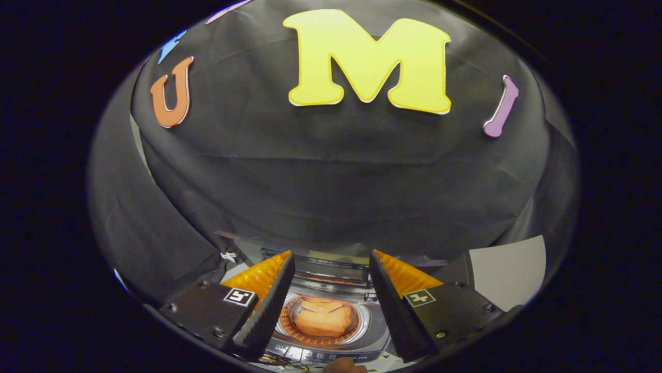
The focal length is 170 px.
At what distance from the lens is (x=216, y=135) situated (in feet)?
1.30

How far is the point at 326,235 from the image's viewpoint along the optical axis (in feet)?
2.33

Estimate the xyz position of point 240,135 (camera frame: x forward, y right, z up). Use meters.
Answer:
(0.400, -0.273, 0.174)

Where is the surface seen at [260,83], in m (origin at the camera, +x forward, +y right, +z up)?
(0.290, -0.180, 0.290)

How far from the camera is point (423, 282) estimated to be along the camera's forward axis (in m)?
0.08

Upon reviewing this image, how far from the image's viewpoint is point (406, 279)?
0.304 feet

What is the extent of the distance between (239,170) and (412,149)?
544mm

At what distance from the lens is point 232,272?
920mm

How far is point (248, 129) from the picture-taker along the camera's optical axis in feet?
1.26

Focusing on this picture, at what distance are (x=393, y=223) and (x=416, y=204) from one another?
0.438 ft

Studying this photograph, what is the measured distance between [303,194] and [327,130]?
10.33 inches

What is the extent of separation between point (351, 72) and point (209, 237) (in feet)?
4.04

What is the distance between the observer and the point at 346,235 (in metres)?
0.69

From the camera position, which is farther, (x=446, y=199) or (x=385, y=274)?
(x=446, y=199)

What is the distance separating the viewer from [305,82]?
0.29 metres

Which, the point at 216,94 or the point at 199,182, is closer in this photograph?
the point at 216,94

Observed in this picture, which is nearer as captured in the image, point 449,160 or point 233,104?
point 233,104

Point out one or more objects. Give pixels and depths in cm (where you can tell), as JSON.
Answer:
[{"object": "lid", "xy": [331, 272]}, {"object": "pale grey panel", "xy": [509, 269]}, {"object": "person", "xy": [345, 365]}, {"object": "small top-loading washing machine", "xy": [373, 331]}, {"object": "control strip", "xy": [311, 355]}, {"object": "black cloth wall", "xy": [331, 176], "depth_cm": 48.1}]
